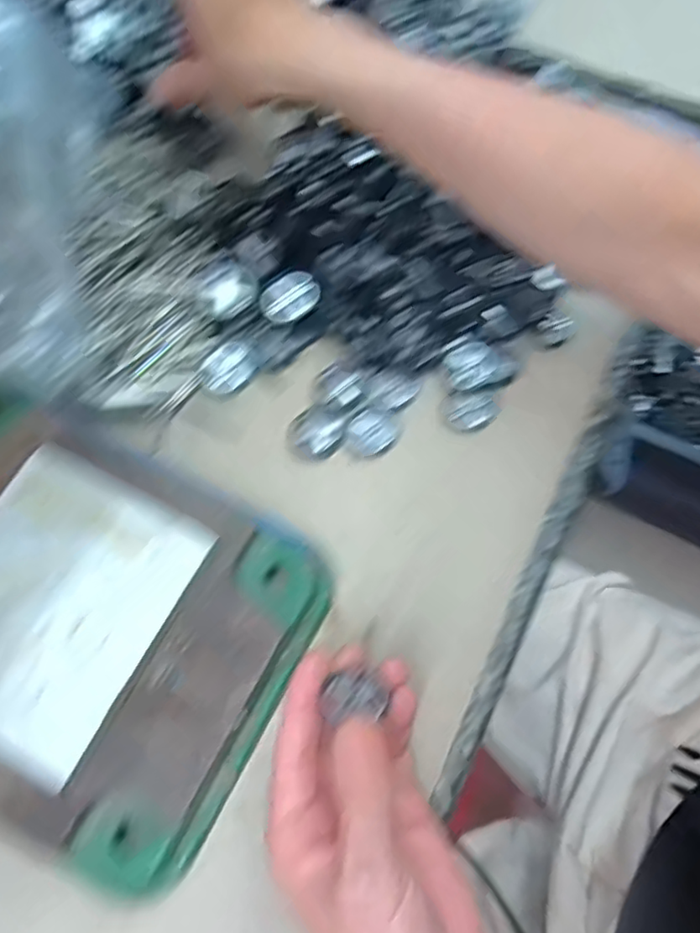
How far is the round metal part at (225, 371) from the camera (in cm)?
36.2
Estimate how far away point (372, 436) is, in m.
0.352
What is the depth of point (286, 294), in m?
0.359
